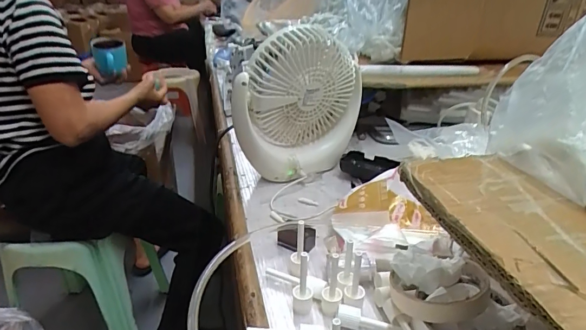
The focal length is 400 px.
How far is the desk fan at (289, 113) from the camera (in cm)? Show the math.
Edges: (297, 24), (297, 178)
True size ≈ 22.3 cm
Apparent size = 178 - 24 = 154 px
Distance = focal length × true size / apparent size = 400 × 22.3 / 154 = 57.9 cm
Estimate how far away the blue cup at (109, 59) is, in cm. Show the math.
Edges: (109, 37), (109, 77)
True size ≈ 10.1 cm
Apparent size = 77 - 37 = 40 px
Distance = focal length × true size / apparent size = 400 × 10.1 / 40 = 101.0 cm
